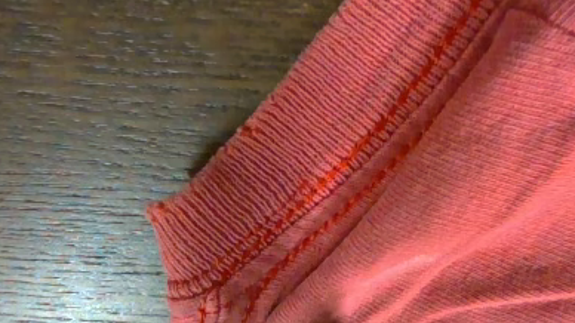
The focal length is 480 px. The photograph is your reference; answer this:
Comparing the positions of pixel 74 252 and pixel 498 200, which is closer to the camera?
pixel 498 200

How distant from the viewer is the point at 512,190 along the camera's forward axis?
0.075 meters

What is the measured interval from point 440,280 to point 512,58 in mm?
40

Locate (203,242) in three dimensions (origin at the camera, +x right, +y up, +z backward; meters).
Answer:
(-0.015, -0.015, -0.089)

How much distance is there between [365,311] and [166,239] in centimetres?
4.0

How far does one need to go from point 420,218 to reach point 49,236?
7.2cm

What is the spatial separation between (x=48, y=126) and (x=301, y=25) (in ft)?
0.163

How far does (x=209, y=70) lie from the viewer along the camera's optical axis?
0.081 metres

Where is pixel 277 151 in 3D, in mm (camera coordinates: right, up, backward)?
(-1, 2, -82)

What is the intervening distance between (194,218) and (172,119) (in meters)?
0.018

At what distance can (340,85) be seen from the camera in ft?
0.252

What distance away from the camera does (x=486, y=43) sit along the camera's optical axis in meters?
0.072

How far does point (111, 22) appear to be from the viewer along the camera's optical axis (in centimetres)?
8.1

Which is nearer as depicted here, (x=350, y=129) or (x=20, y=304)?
(x=350, y=129)

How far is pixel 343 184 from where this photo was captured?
82 millimetres

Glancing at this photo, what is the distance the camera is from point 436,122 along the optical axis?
3.02 inches

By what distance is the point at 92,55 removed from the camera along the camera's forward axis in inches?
3.30

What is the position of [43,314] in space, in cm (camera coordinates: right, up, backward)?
(-5.3, -3.3, -10.6)

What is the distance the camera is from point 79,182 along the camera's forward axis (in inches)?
3.66

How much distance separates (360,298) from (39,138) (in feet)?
0.215
